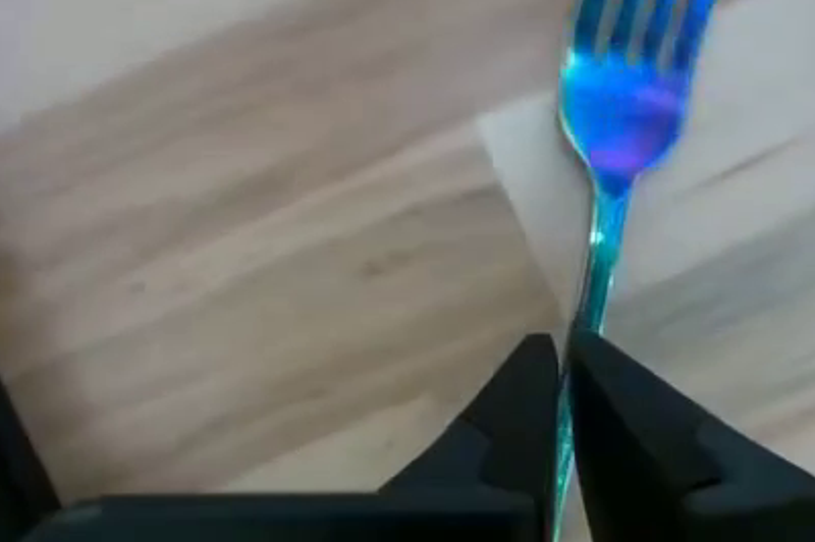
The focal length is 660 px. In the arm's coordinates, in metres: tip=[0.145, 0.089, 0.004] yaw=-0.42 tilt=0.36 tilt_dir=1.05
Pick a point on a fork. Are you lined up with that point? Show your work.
Fork: at (626, 109)
Going straight down, the gripper lands at: (547, 343)
Error right in the picture ≈ 0.015 m
Error up in the picture ≈ 0.046 m
Picture right, in the arm's axes = (cos(yaw), sin(yaw)) = (cos(-0.42), sin(-0.42)) = (0.913, -0.408)
Picture up, in the arm's axes = (-sin(yaw), cos(yaw)) = (0.408, 0.913)
Move = error right * picture right + error up * picture up = 0.015 * (0.913, -0.408) + 0.046 * (0.408, 0.913) = (0.032, 0.036) m
Goal = tip + move = (0.145, 0.089) + (0.032, 0.036) = (0.177, 0.125) m
Length of the move = sqrt(0.032^2 + 0.036^2) = 0.048 m
Lined up (within 0.02 m)? 0.048 >= 0.02, so no
